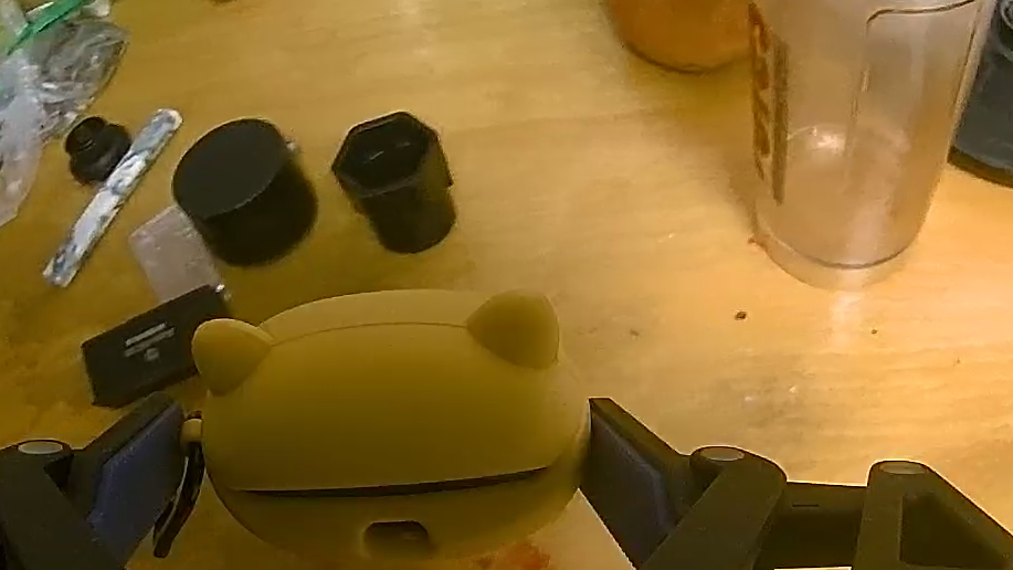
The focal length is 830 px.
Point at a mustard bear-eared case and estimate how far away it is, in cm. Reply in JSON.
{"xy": [381, 408], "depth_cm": 11.2}
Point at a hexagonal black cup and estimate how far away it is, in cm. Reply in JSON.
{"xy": [398, 178], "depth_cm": 34.6}
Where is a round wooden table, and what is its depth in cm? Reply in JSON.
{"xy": [889, 386], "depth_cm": 25.6}
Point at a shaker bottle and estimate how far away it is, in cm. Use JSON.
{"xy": [862, 43], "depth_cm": 19.3}
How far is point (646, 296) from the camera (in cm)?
31.3
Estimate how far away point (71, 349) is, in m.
0.390
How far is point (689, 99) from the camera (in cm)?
36.7
